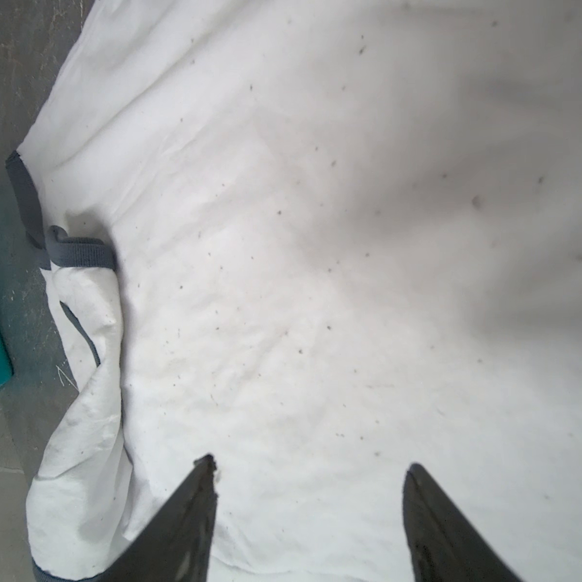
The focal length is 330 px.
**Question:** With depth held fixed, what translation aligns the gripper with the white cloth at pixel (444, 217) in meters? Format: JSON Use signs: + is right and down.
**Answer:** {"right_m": 0.05, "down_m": -0.06}

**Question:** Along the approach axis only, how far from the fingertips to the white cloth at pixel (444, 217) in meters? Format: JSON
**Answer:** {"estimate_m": 0.06}

